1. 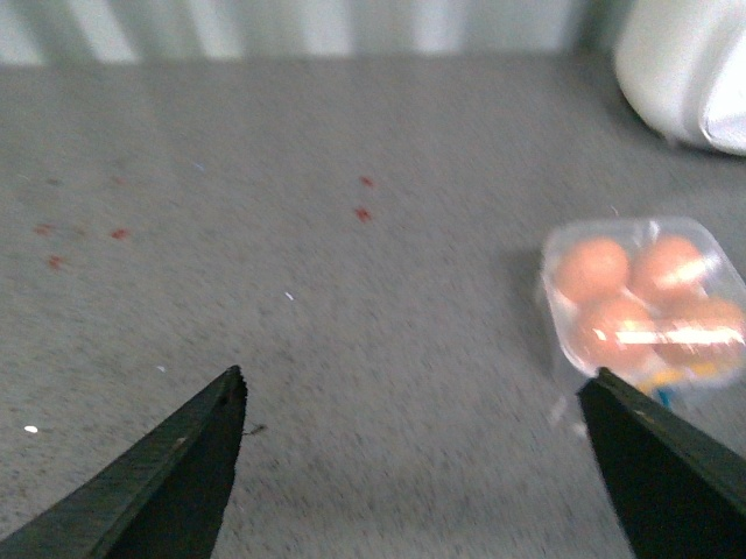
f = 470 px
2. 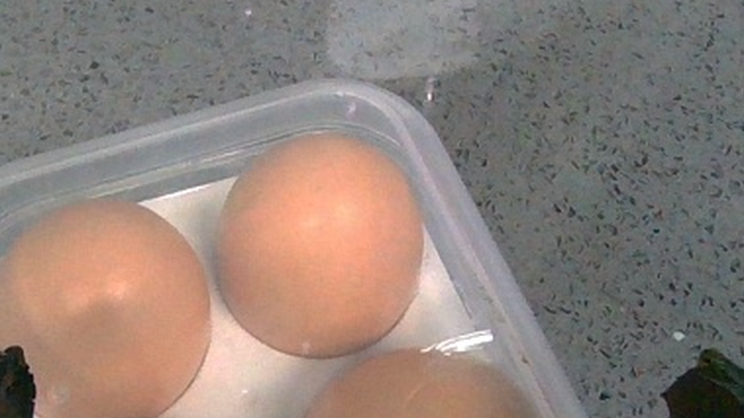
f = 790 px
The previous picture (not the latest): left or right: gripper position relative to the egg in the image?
left
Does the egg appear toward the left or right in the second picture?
left
